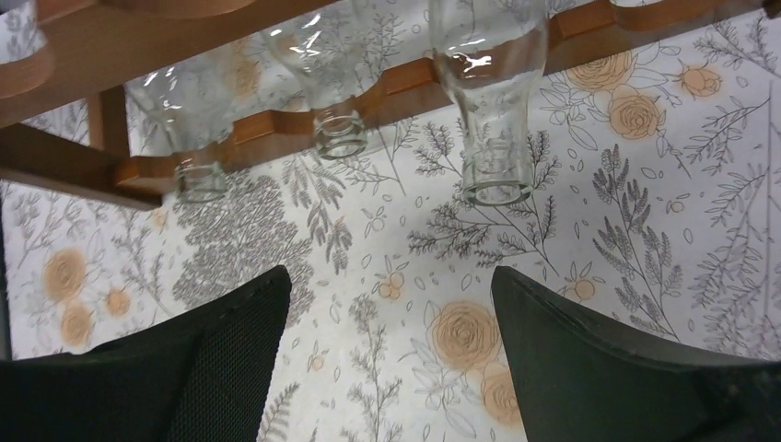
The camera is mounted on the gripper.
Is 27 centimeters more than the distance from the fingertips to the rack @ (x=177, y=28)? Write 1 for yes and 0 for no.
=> 1
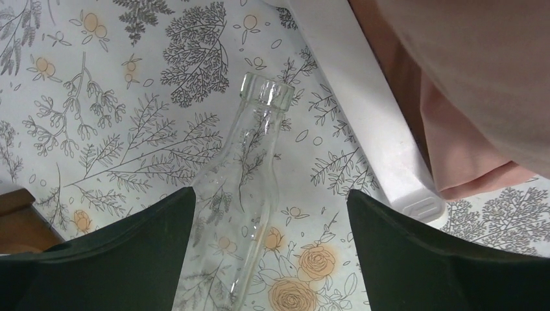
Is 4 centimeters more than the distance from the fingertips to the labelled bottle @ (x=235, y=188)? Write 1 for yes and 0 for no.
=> 0
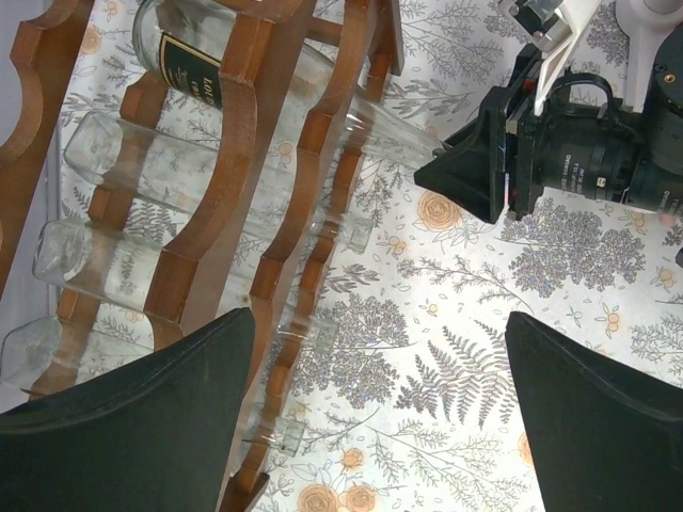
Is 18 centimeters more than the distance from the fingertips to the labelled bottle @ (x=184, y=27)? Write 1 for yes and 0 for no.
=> 0
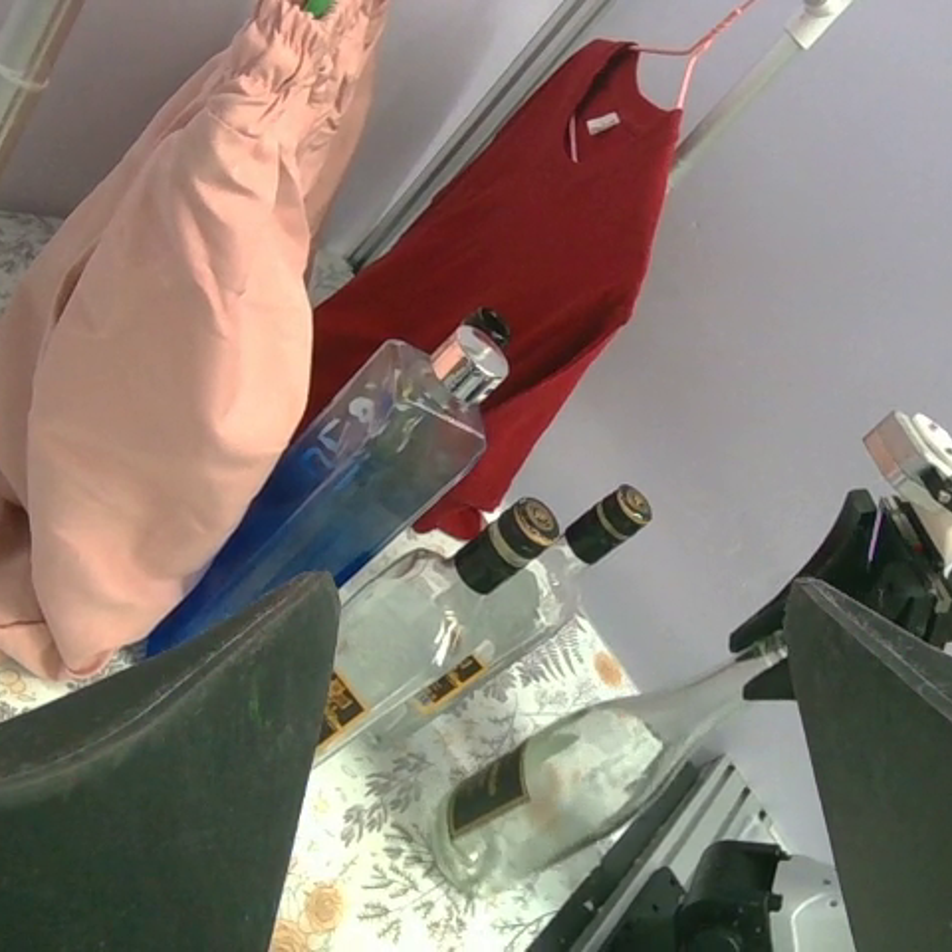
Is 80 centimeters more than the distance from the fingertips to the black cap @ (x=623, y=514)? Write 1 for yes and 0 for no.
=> 1
